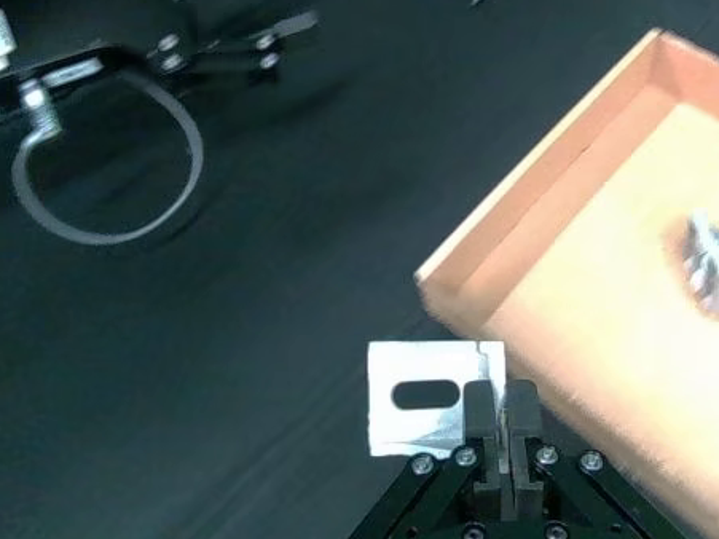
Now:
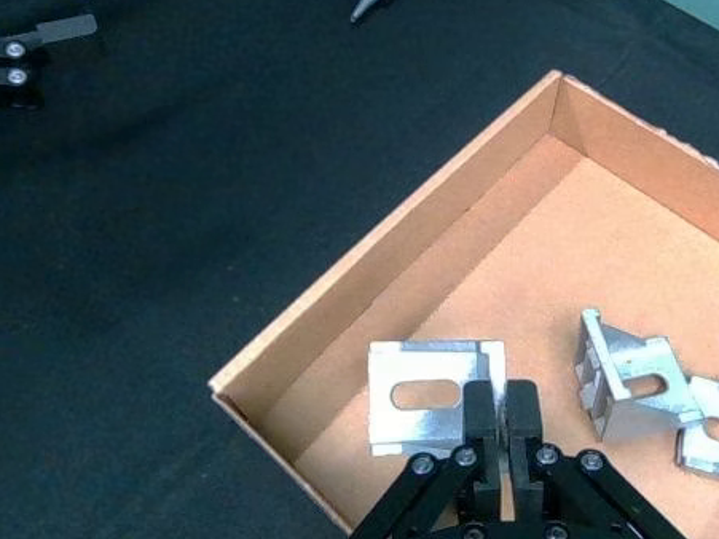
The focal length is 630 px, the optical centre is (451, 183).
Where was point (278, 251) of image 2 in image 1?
[441, 186]
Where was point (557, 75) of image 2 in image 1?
[655, 34]
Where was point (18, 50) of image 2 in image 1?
[264, 43]
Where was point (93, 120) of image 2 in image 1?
[284, 96]
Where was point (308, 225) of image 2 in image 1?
[462, 166]
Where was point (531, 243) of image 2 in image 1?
[642, 170]
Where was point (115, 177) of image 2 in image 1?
[309, 138]
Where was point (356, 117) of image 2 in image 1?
[488, 80]
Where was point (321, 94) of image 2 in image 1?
[457, 64]
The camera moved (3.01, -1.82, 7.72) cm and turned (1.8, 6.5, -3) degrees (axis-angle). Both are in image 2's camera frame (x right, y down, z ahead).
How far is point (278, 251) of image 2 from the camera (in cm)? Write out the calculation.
Same point in image 1: (441, 186)
Lens distortion: small
Corrected for the turn = (441, 186) rotated by (-1.8, -6.5, 3) degrees = (368, 204)
Shift in x = 368 − 278 = 90 px
Pixels from centre = 368 − 451 = -83 px
Depth = (focal length × move right − pixels from centre × move ahead) / shift = (630 × 3.01 − (-83) × 7.72) / 90 = (1896.3 − (-640.76)) / 90 = 2537.06 / 90 = 28.2 cm
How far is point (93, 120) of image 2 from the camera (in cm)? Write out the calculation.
Same point in image 1: (284, 96)
Lens distortion: small
Corrected for the turn = (284, 96) rotated by (-1.8, -6.5, 3) degrees = (210, 102)
Shift in x = 210 − 93 = 117 px
Pixels from centre = 210 − 451 = -241 px
Depth = (focal length × move right − pixels from centre × move ahead) / shift = (630 × 3.01 − (-241) × 7.72) / 117 = (1896.3 − (-1860.52)) / 117 = 3756.82 / 117 = 32.1 cm
